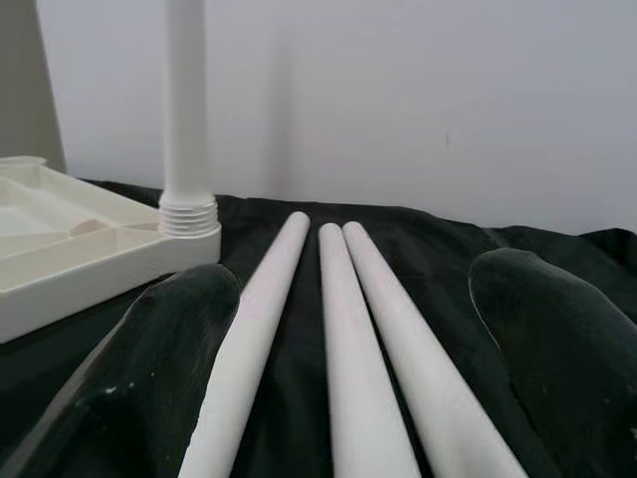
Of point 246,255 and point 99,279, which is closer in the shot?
point 99,279

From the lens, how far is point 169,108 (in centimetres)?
30.6

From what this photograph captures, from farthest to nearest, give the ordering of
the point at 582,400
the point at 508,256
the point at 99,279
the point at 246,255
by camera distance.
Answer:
the point at 246,255, the point at 99,279, the point at 508,256, the point at 582,400

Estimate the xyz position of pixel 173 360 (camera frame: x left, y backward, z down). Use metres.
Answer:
(0.024, -0.067, 0.021)

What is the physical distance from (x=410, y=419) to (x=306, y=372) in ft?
0.25

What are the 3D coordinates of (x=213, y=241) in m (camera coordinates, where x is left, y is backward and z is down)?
(0.092, -0.353, 0.008)

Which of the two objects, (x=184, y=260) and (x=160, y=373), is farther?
(x=184, y=260)

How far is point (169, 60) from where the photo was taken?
29.7 centimetres

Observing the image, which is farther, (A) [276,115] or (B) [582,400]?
(A) [276,115]

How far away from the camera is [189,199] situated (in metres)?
0.33

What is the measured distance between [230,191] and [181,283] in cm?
49.2

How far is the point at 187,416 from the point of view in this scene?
7.3cm

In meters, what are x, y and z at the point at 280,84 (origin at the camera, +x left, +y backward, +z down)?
(0.050, -0.521, -0.192)

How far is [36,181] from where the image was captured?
1.653ft

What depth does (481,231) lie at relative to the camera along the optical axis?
51.3 centimetres

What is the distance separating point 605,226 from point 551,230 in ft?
0.20

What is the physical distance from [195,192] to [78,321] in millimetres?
126

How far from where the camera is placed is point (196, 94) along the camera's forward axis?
311 mm

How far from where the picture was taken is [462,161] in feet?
1.70

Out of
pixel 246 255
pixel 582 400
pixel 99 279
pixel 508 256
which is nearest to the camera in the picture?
pixel 582 400

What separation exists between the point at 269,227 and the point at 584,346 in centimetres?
42.9

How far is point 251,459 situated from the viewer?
184 mm

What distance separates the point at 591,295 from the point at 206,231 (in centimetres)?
31.1
